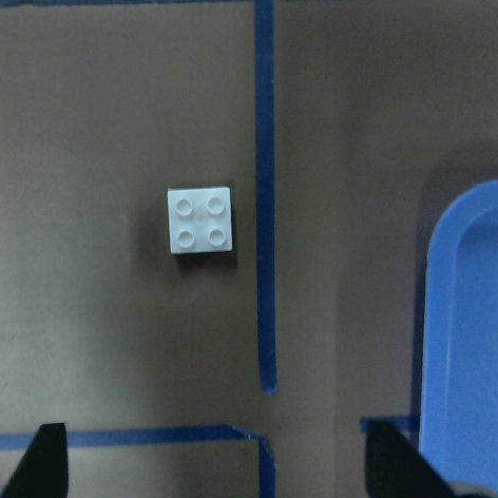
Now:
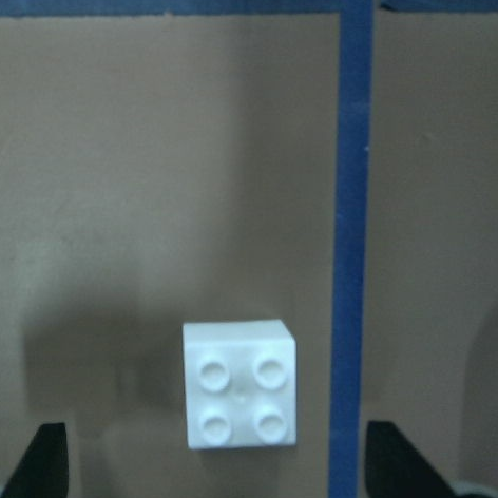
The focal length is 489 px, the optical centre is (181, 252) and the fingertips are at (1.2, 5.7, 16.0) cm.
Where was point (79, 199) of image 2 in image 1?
[105, 113]
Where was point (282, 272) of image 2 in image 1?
[224, 156]
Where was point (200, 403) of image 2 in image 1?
[177, 224]
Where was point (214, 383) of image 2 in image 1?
[184, 212]
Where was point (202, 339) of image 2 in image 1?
[177, 190]
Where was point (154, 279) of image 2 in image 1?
[150, 161]
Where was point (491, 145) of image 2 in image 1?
[345, 78]
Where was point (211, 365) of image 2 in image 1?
[182, 201]
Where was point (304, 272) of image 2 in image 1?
[238, 157]
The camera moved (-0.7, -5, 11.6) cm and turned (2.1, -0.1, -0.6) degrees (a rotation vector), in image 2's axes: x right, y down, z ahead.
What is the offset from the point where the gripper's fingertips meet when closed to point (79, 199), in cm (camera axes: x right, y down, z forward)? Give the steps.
Same point in image 1: (105, 113)
Lens distortion: small
With the camera's turn undone = (105, 113) rotated by (-2.1, 0.1, 0.6) degrees = (108, 131)
Shift in y = 131 - 199 = -68 px
Pixels from centre = 131 - 252 = -121 px
Depth = (focal length * move down - pixels from centre * move ahead) / shift = (489 * (-5) - (-121) * 11.6) / (-68) = (-2445 - (-1403.6)) / (-68) = -1041.4 / (-68) = 15.3 cm
Right of the camera = (x - centre x) * depth / focal length = (79 - 181) * 15.3 / 489 = -3.2 cm
Down from the camera = (y - centre y) * depth / focal length = (199 - 252) * 15.3 / 489 = -1.7 cm
Offset = (right, down, depth) - fingertips = (-3.2, -1.7, 15.3) - (1.2, 5.7, 16.0) = (-4.4, -7.4, -0.7) cm
Between the fingers? no
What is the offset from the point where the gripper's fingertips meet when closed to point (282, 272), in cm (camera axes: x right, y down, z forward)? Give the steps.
Same point in image 1: (224, 156)
Lens distortion: small
With the camera's turn undone = (224, 156) rotated by (-2.1, 0.1, 0.6) degrees = (225, 175)
Shift in y = 175 - 272 = -97 px
Pixels from centre = 175 - 252 = -77 px
Depth = (focal length * move down - pixels from centre * move ahead) / shift = (489 * (-5) - (-77) * 11.6) / (-97) = (-2445 - (-893.2)) / (-97) = -1551.8 / (-97) = 16.0 cm
Right of the camera = (x - centre x) * depth / focal length = (282 - 181) * 16.0 / 489 = 3.3 cm
Down from the camera = (y - centre y) * depth / focal length = (272 - 252) * 16.0 / 489 = 0.7 cm
Offset = (right, down, depth) - fingertips = (3.3, 0.7, 16.0) - (1.2, 5.7, 16.0) = (2.1, -5.0, 0.0) cm
Between the fingers? no
